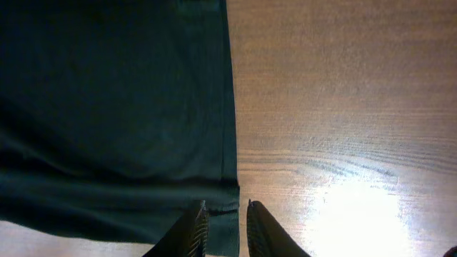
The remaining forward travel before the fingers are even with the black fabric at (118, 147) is 7 in.
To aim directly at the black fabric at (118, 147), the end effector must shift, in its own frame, down.
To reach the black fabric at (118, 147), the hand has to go left.
